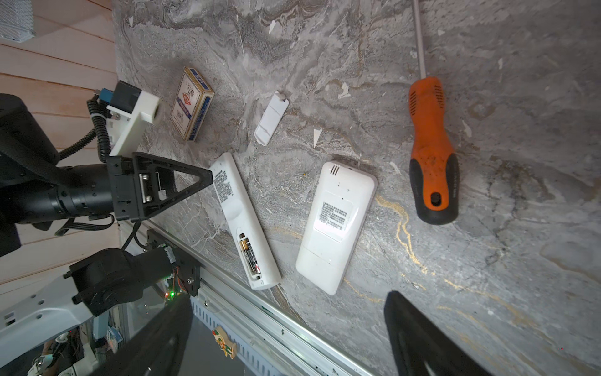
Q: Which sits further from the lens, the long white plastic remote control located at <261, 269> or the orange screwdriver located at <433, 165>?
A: The long white plastic remote control
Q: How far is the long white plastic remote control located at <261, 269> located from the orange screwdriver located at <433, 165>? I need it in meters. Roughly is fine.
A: 0.22 m
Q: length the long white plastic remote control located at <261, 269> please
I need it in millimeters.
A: 177 mm
